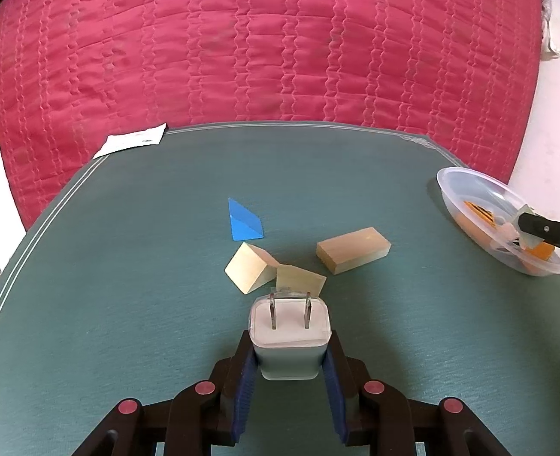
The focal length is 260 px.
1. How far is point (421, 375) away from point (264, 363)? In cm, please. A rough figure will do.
Straight line: 11 centimetres.
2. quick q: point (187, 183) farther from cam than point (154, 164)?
no
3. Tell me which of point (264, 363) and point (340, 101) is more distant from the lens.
Point (340, 101), I'd say.
